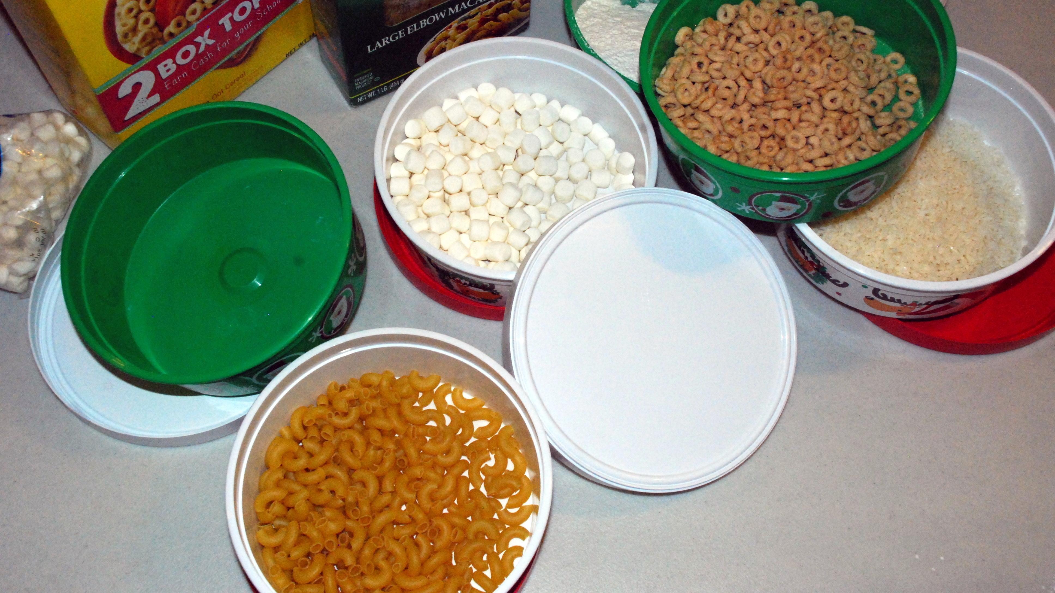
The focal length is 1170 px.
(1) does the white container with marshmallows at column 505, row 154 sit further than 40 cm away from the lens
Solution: Yes
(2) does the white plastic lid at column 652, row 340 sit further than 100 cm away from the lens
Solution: No
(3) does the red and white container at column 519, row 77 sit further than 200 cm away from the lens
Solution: No
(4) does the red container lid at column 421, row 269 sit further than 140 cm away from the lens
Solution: No
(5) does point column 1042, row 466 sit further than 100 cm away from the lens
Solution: No
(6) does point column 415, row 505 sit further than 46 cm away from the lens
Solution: Yes
